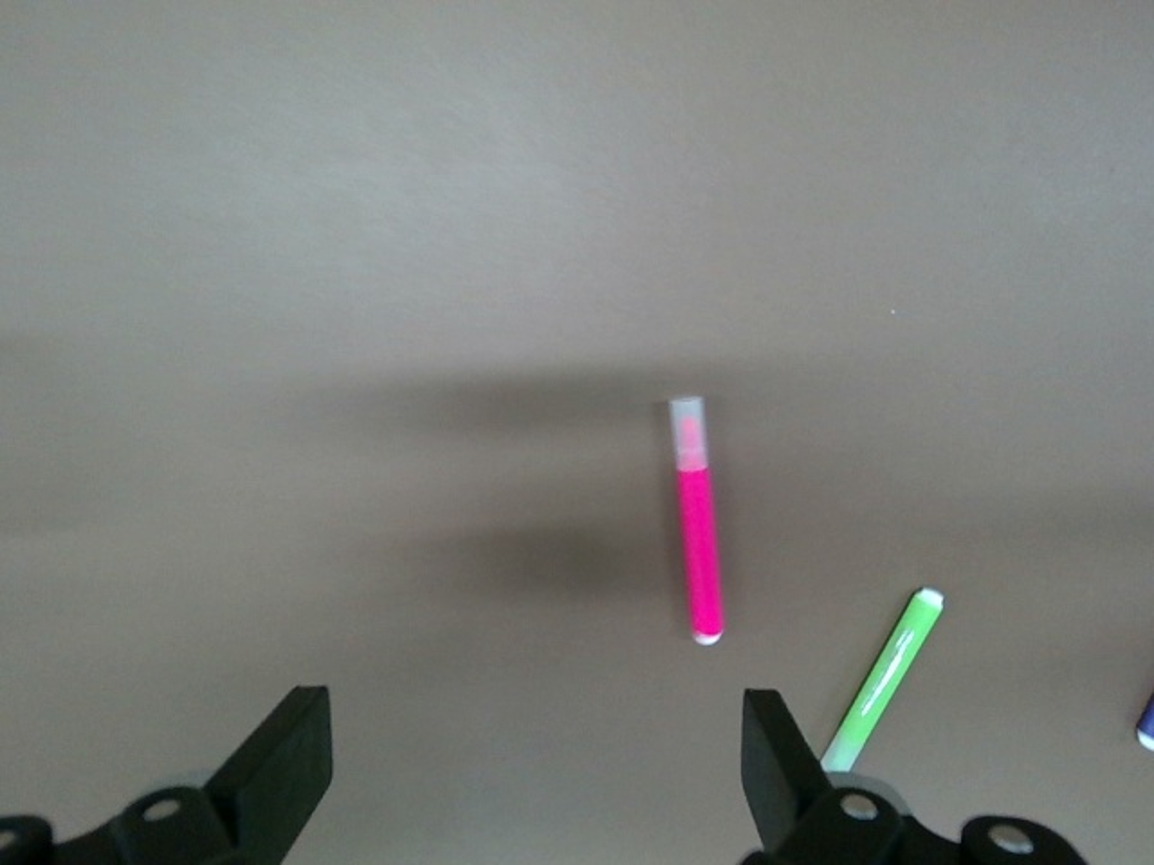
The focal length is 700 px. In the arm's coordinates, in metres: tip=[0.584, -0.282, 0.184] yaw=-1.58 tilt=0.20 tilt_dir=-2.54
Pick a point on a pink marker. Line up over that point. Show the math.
Pink marker: at (687, 413)
Where the gripper would land: (516, 469)
Gap right in the image ~ 0.087 m
Gap up in the image ~ 0.026 m
Image right, in the arm's axes = (cos(yaw), sin(yaw)) = (cos(-1.58), sin(-1.58)) = (-0.009, -1.000)
Image up, in the arm's axes = (-sin(yaw), cos(yaw)) = (1.000, -0.009)
Move = gap right * image right + gap up * image up = 0.087 * (-0.009, -1.000) + 0.026 * (1.000, -0.009) = (0.025, -0.087) m
Goal = tip + move = (0.584, -0.282) + (0.025, -0.087) = (0.609, -0.369) m
Distance to move = sqrt(0.025**2 + (-0.087)**2) = 0.091 m
Already lined up (within 0.02 m)? 0.091 >= 0.02, so no
